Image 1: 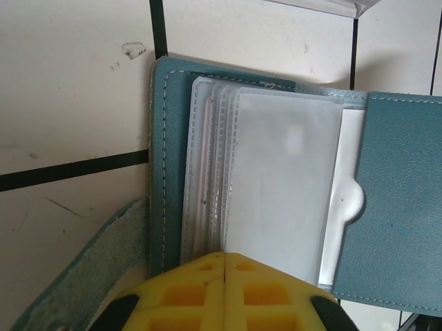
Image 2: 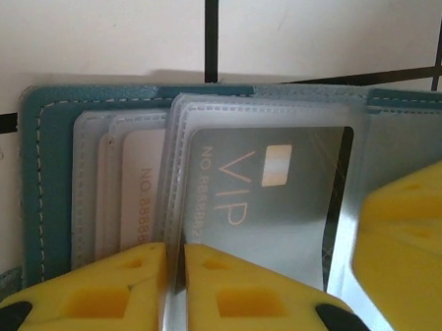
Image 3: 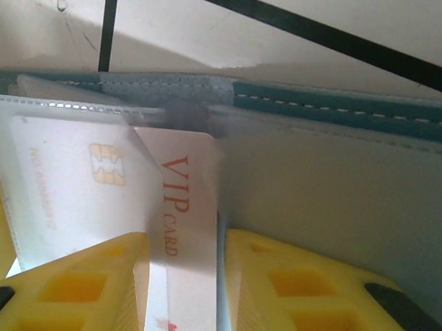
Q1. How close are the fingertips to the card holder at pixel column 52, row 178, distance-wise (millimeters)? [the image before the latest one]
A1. 36 mm

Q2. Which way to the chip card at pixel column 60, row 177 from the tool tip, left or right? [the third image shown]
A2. left

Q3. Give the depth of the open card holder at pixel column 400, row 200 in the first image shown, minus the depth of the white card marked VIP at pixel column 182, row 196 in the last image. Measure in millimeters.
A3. 25 mm

